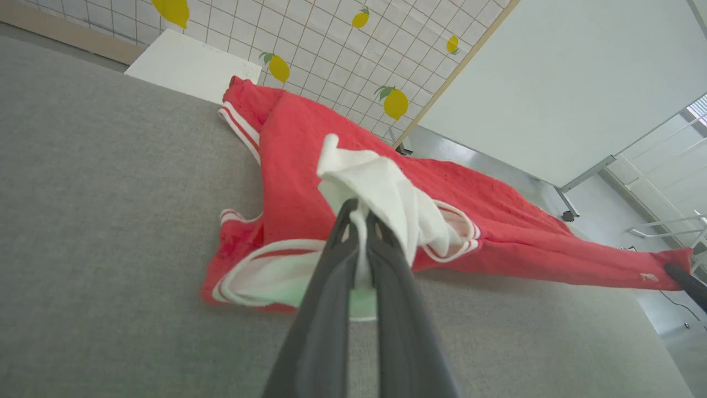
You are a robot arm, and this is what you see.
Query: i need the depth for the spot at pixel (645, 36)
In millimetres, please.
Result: About 829 mm from the camera.
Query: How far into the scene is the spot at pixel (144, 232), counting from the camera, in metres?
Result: Estimated at 0.150 m.
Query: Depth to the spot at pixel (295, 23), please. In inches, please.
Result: About 24.4 in from the camera.
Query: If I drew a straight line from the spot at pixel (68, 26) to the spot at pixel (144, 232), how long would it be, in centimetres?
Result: I get 79.6 cm.
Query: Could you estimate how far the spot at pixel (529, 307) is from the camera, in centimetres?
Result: 27.2 cm, roughly.
